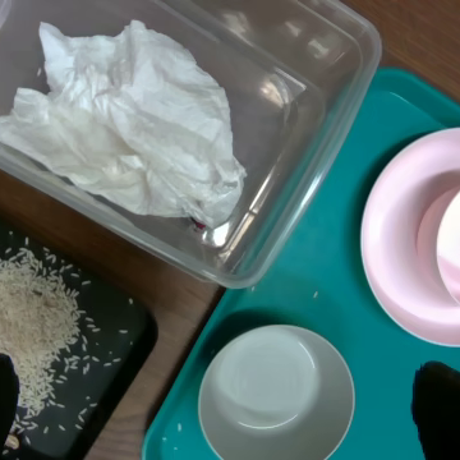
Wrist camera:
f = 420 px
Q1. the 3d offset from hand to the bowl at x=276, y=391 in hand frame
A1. right 2.0 in; down 8.2 in; forward 7.4 in

